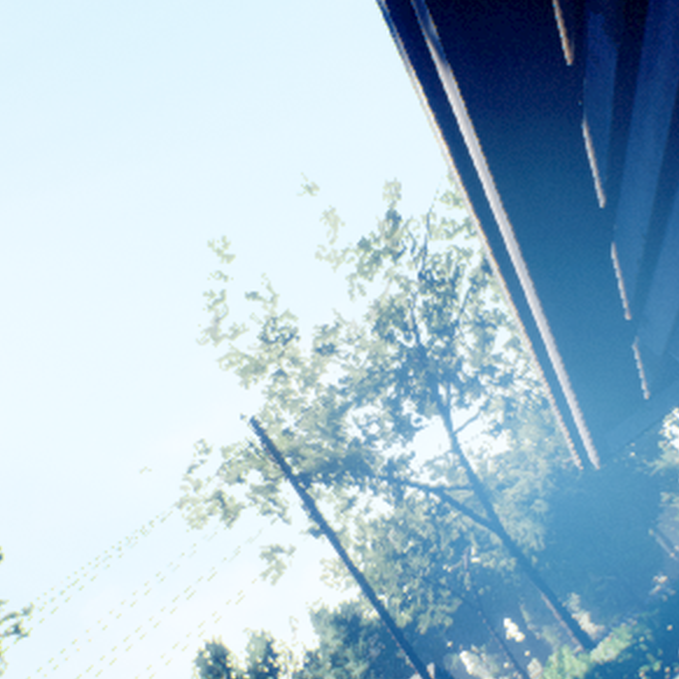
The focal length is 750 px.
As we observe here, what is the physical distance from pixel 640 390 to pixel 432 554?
1230 inches

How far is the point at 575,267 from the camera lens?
3.85 metres

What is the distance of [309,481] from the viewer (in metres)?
17.7

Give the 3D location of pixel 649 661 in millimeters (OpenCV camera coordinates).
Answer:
(11937, 12345, 26379)

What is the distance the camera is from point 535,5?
2.92 metres

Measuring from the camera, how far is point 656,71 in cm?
258

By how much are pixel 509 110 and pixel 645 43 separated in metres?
0.67

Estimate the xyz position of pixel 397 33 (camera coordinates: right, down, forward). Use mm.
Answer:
(222, -1055, 2757)

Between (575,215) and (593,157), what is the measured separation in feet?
1.03

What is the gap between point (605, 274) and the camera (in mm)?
3981

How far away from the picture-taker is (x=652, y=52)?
2.55m

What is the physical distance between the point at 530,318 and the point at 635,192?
2.97 ft

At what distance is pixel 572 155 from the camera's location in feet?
11.2

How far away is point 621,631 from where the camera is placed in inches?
1049

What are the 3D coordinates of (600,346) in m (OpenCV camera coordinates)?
(1.57, 0.05, 4.34)

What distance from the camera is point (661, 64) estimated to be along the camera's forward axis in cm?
254
